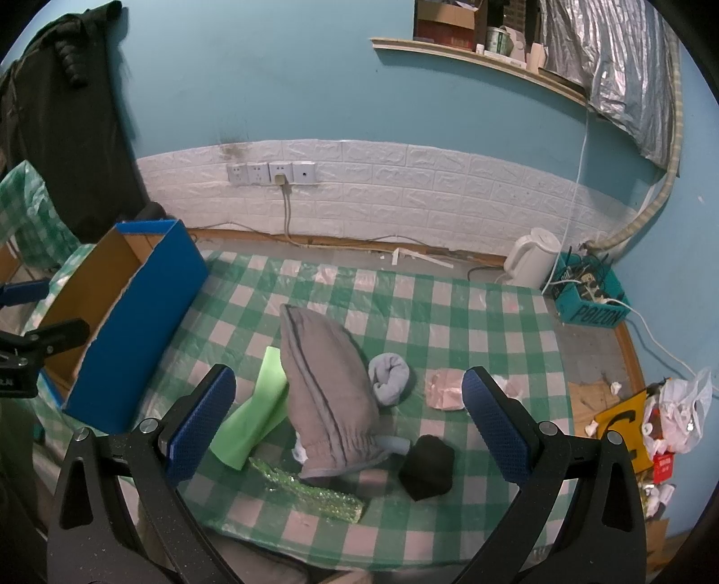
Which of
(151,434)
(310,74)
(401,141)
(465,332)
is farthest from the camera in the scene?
(401,141)

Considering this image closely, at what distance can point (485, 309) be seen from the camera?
1.284ft

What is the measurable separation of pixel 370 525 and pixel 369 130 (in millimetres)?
869

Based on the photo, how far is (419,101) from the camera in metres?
0.619

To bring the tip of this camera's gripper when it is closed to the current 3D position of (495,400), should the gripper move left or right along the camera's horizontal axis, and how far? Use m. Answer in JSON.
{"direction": "right", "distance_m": 0.048}

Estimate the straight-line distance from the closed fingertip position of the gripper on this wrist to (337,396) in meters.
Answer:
0.132

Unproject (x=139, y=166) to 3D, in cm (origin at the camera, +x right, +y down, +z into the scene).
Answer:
(-91.2, -54.6, 86.6)

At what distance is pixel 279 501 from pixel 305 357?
163 mm

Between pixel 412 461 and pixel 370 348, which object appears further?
pixel 370 348

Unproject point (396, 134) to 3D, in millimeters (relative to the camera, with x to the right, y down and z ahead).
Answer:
(142, -455, 709)

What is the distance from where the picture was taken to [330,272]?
1.404 feet

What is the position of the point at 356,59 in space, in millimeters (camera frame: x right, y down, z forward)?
(23, -619, 552)

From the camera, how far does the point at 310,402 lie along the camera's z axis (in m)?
0.235

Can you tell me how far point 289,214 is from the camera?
98.9 centimetres

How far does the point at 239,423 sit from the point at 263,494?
0.092 meters

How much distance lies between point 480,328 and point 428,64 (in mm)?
673

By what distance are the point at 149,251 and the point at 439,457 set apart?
21.73 inches

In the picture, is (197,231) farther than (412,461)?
Yes

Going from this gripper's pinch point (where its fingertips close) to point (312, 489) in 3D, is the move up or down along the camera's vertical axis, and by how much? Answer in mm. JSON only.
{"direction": "down", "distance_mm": 125}

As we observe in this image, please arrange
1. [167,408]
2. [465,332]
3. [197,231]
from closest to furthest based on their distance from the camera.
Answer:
[167,408]
[465,332]
[197,231]

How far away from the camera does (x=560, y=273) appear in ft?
2.723

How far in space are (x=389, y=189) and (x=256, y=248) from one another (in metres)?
0.563

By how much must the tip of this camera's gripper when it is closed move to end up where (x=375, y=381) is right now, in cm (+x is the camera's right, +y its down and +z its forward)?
(3.0, 6.6, 17.5)

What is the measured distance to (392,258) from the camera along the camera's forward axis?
1004mm

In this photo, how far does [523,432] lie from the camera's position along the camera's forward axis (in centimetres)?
6.1

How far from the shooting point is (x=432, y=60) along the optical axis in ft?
1.692

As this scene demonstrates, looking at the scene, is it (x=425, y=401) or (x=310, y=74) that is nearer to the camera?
(x=425, y=401)
